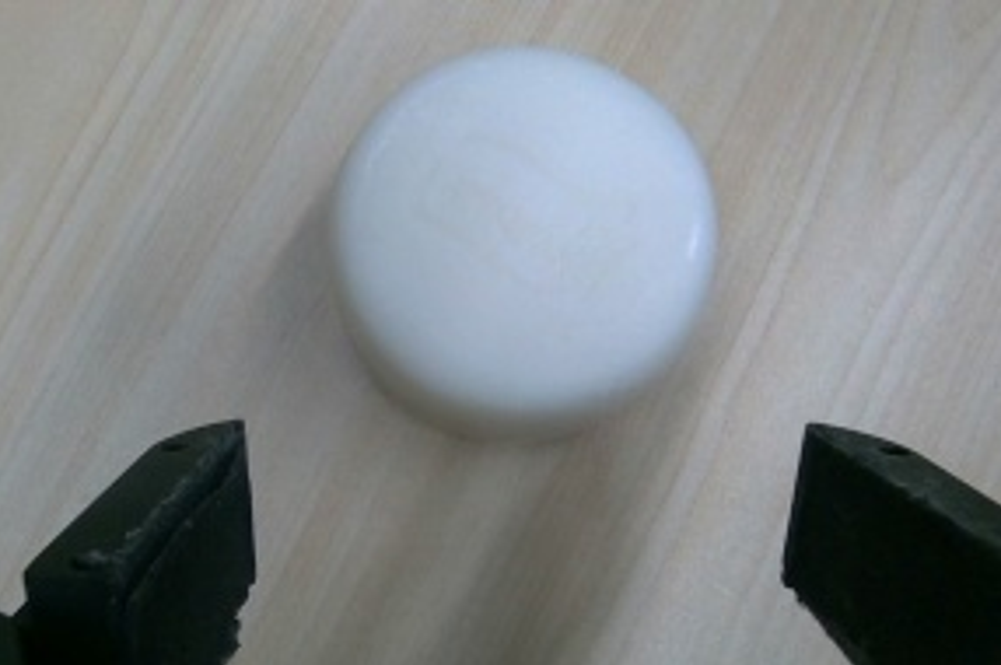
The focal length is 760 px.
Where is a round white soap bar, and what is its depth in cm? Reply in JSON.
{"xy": [523, 236], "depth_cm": 12.0}
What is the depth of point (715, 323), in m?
0.155
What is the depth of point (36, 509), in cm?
14.9
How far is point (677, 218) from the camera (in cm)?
12.1
